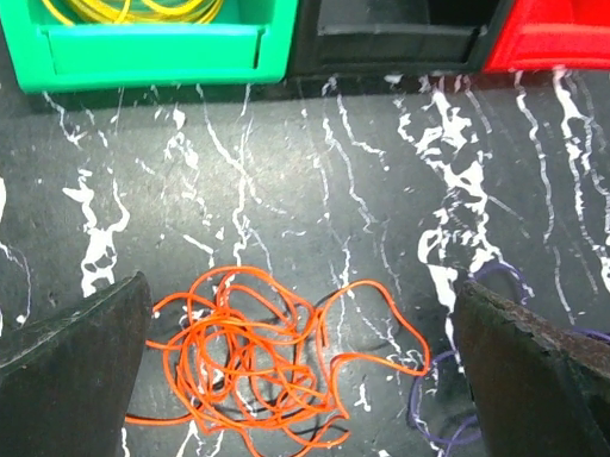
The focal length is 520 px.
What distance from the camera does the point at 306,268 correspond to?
287 mm

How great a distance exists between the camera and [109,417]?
0.120 m

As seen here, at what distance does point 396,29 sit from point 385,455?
9.22 inches

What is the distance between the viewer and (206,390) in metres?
0.264

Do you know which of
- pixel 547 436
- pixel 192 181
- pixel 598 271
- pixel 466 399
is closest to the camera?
pixel 547 436

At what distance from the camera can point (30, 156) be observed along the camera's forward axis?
24.5 cm

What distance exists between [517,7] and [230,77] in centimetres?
15.6

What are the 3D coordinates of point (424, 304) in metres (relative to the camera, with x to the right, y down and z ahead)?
(0.072, 0.045, 0.309)

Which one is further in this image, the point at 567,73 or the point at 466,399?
the point at 567,73

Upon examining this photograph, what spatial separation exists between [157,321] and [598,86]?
1.114 ft

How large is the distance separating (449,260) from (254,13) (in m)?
0.181

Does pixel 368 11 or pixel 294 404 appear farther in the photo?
pixel 368 11

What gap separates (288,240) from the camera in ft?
0.932

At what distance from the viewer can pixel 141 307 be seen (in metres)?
0.142

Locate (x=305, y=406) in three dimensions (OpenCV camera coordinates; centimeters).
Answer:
(0.0, 9.6, 27.7)

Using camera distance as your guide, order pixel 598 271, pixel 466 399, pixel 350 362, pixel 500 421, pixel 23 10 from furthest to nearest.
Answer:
pixel 598 271, pixel 466 399, pixel 350 362, pixel 23 10, pixel 500 421

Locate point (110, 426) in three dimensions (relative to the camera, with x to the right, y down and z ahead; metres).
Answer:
(-0.046, 0.046, 0.120)

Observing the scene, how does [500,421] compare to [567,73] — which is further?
[567,73]

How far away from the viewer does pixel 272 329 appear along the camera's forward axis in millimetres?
277

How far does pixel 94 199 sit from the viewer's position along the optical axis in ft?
0.830

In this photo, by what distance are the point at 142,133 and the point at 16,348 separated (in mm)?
188

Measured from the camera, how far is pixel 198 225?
269 mm

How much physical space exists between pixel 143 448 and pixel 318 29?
0.729 feet
